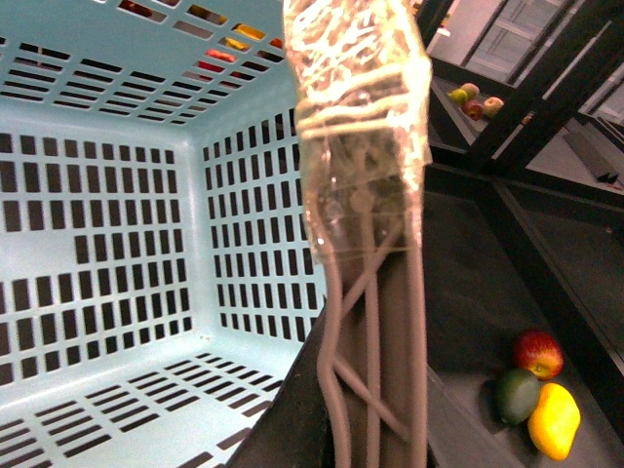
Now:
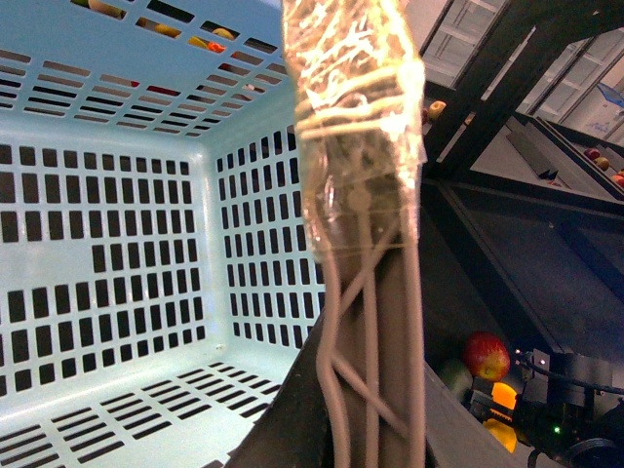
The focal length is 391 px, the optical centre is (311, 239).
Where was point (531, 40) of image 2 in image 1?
[603, 34]
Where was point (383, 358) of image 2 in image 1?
on the gripper
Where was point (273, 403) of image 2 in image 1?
on the gripper
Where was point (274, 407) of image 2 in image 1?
on the gripper
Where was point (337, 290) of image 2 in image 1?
moved
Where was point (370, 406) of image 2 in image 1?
on the gripper
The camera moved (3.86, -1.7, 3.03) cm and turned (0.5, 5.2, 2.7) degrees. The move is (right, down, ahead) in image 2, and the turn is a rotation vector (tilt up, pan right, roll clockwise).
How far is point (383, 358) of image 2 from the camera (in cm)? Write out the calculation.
Match in image 1: it moves with the camera, so can't triangulate
Depth ≈ 6.7 cm
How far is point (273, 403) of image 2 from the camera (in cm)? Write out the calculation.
Match in image 1: it moves with the camera, so can't triangulate
Depth ≈ 6.8 cm
